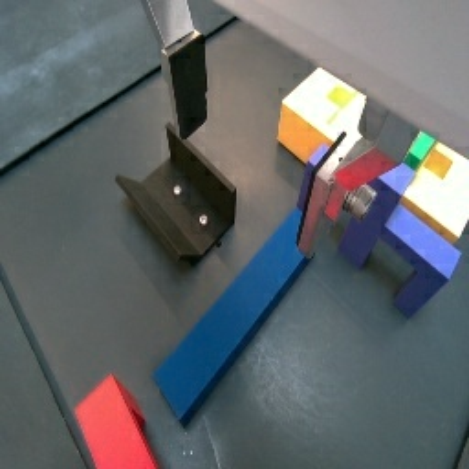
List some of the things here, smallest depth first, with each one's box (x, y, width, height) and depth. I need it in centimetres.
red block: [335, 147, 63, 44], 9.8 cm
red block: [75, 376, 83, 93], 20.2 cm
blue rectangular bar: [154, 209, 154, 216], 25.5 cm
purple plastic block: [381, 205, 81, 112], 25.9 cm
blue rectangular bar: [383, 205, 79, 75], 27.0 cm
green block: [405, 132, 31, 38], 30.2 cm
purple plastic block: [339, 163, 75, 104], 30.6 cm
yellow block: [401, 143, 68, 101], 30.8 cm
purple plastic block: [297, 145, 33, 68], 32.0 cm
black metal bracket: [115, 125, 121, 137], 36.4 cm
yellow block: [277, 68, 88, 95], 37.3 cm

